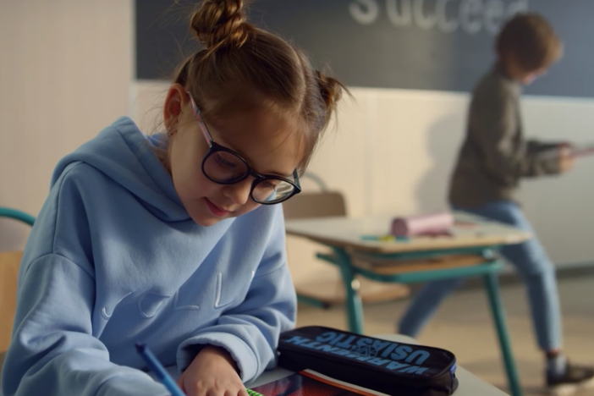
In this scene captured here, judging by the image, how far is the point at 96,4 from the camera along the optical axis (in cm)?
215

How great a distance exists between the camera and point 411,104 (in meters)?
3.64

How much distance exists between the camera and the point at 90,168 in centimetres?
75

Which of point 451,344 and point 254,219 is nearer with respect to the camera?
point 254,219

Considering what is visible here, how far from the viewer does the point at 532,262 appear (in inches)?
96.0

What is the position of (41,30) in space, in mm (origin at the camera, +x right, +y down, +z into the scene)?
(-833, -548, 2064)

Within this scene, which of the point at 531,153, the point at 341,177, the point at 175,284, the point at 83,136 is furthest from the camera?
the point at 341,177

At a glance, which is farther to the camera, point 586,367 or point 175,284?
point 586,367

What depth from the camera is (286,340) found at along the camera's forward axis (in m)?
0.83

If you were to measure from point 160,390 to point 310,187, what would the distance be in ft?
8.68

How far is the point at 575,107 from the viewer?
13.9ft

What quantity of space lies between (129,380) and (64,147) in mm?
1701

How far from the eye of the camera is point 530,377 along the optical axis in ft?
8.43

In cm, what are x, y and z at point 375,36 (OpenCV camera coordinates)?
(44, -90, 352)

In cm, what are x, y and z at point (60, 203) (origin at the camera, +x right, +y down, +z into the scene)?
(-27, 1, 71)

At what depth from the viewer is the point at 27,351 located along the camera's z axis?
2.07 ft

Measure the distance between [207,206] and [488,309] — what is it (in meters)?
3.12

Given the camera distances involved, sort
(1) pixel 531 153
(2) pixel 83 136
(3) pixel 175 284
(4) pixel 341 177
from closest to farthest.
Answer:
(3) pixel 175 284 < (2) pixel 83 136 < (1) pixel 531 153 < (4) pixel 341 177

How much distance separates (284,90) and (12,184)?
160 cm

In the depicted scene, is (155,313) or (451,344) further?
(451,344)

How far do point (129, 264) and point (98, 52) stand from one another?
1624mm

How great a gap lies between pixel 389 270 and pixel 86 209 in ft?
4.28

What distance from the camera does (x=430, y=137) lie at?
373 cm
